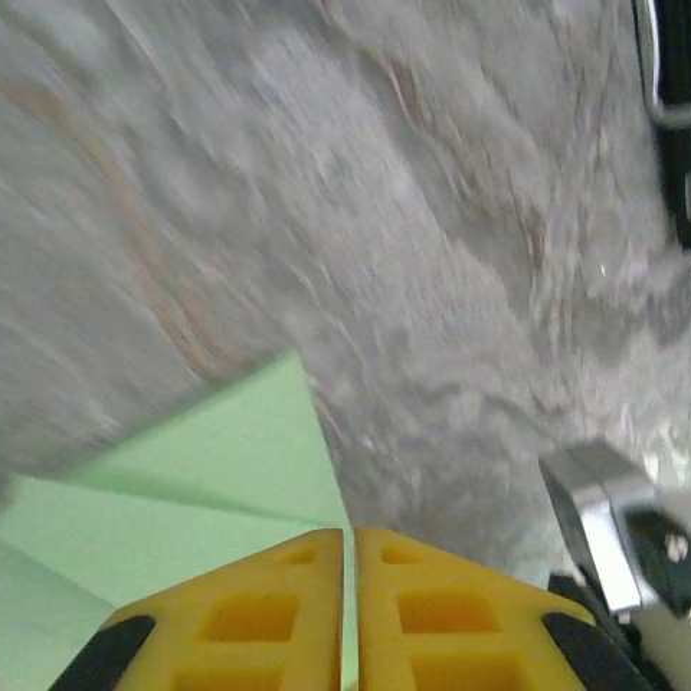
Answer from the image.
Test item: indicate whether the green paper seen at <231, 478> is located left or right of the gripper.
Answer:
I'm going with left.
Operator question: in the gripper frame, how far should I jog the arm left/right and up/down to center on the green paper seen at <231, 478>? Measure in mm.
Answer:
Move the gripper 31 millimeters to the left and 27 millimeters down.
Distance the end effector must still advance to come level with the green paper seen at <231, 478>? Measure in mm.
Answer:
Approximately 54 millimeters.
